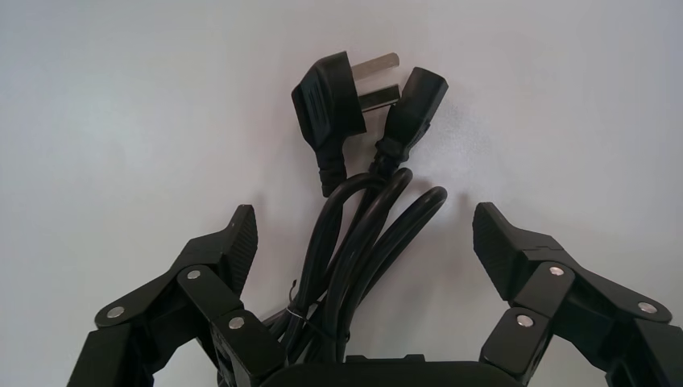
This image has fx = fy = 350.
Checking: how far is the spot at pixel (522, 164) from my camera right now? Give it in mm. 191 millimeters
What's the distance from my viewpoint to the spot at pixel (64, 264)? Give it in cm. 21.1 centimeters
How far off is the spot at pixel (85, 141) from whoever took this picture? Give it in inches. 8.0 inches
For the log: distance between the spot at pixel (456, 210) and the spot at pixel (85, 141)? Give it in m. 0.216 meters
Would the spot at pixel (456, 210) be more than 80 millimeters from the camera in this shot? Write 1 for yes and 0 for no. 1
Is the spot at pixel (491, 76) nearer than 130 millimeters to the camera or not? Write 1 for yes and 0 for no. 0
